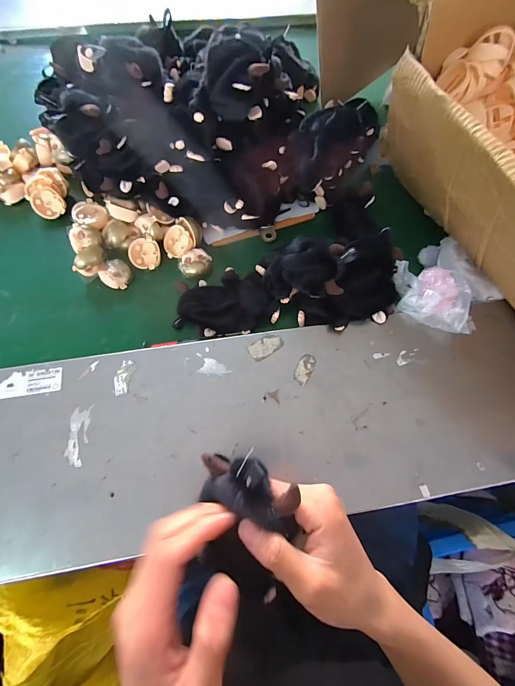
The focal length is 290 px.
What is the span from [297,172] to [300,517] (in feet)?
1.464

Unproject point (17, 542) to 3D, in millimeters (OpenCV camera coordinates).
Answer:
(-259, 216, 316)

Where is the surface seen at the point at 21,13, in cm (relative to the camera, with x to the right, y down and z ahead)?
(-54.9, -76.8, 68.1)

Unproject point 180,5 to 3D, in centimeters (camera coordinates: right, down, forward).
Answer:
(-20.0, -88.2, 76.5)

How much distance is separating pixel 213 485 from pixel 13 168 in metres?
0.616

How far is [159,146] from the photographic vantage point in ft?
1.355

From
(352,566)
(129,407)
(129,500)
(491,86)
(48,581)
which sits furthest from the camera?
(491,86)

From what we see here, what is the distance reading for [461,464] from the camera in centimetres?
36.4

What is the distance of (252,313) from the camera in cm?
42.2

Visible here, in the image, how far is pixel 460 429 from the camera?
1.239 ft

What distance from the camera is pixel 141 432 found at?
0.360 m

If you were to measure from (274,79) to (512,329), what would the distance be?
50.3 cm

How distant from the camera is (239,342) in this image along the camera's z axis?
16.07 inches

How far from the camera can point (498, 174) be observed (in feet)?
1.043

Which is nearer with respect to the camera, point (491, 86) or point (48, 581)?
point (48, 581)

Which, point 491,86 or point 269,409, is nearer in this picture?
point 269,409

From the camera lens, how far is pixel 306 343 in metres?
0.411

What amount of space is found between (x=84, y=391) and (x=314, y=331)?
31.7cm

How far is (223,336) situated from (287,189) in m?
0.277

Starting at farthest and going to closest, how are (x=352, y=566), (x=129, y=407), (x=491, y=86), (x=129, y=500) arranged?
(x=491, y=86) → (x=129, y=407) → (x=129, y=500) → (x=352, y=566)

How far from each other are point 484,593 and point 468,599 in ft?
0.156

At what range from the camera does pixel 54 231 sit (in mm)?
496
